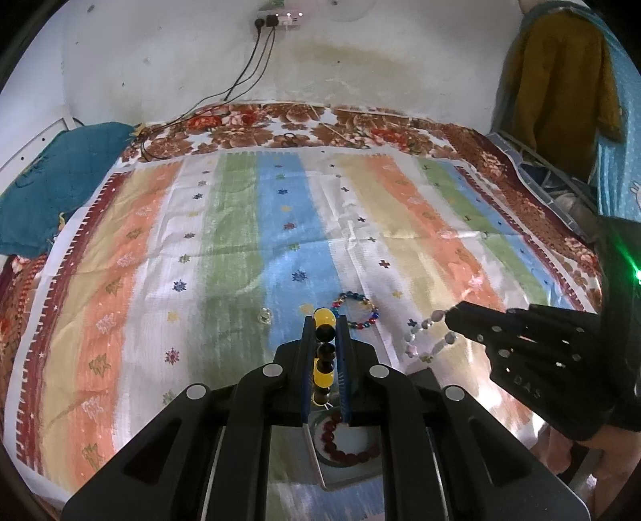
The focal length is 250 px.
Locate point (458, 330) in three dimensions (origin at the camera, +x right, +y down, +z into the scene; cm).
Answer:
(9.8, 4.8, 15.9)

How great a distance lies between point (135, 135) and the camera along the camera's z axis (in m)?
0.614

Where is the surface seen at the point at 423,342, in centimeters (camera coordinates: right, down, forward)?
(13.7, 10.8, 31.3)

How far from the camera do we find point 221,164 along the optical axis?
571 mm

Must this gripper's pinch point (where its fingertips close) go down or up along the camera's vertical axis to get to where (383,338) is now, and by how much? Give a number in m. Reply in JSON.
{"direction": "down", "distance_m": 0.065}

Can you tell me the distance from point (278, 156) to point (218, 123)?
0.344 metres

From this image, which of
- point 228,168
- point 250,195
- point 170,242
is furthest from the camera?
point 228,168

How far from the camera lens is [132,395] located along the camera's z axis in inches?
7.86

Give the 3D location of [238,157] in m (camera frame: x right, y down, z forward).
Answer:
(-0.237, -0.294, 0.604)

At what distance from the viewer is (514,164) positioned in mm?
870

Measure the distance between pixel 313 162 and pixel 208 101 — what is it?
53.8 cm

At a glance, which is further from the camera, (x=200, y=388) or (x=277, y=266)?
(x=277, y=266)

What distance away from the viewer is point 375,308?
34.2 cm

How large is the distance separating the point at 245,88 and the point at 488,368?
1.068 m

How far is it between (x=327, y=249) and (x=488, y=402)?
0.355 metres

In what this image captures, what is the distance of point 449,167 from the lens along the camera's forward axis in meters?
0.765

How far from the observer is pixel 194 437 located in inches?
1.70

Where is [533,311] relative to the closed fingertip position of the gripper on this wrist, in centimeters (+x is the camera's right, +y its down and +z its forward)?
(16.3, 0.2, 0.7)

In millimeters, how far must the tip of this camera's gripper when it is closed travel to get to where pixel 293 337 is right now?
187

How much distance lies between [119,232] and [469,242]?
0.763 m

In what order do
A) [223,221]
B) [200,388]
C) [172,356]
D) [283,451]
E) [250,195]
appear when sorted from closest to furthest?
[200,388] → [283,451] → [172,356] → [223,221] → [250,195]

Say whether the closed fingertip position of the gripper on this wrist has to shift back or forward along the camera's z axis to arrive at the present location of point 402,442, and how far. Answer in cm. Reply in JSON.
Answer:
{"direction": "back", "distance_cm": 8.6}

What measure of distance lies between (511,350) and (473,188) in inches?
31.69

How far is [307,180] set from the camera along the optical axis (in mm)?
555

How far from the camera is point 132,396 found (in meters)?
0.198

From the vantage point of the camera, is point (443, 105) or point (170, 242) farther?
point (443, 105)

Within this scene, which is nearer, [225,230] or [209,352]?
[209,352]
